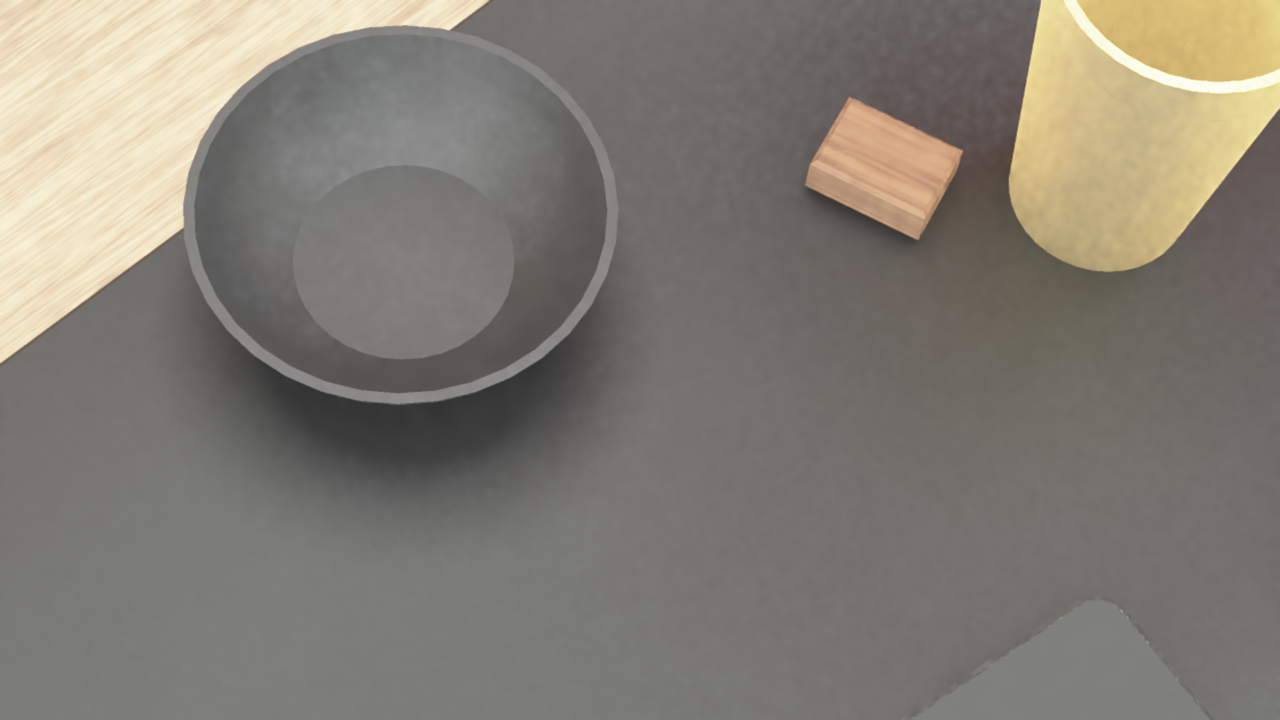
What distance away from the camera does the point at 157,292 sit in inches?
28.02

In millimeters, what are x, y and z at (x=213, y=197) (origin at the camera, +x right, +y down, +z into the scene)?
(-116, -44, 696)

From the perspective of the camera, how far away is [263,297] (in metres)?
0.700

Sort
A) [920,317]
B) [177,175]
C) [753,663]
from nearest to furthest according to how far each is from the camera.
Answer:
[753,663] → [920,317] → [177,175]

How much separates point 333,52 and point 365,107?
0.066 feet

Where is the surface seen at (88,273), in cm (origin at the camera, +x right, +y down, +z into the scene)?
(-24.7, -3.9, 114.7)

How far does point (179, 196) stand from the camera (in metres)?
1.158

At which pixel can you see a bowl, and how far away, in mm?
(400, 214), 723 mm

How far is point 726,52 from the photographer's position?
75.9cm

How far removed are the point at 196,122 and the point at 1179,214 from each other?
545 mm

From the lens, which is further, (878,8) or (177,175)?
(177,175)

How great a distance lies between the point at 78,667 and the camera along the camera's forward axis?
66.3cm

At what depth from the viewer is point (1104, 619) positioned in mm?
678

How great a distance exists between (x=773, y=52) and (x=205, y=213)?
17.9 centimetres

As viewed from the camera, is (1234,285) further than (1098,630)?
Yes

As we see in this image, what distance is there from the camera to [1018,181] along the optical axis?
2.386 feet

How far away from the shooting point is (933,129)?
751 millimetres
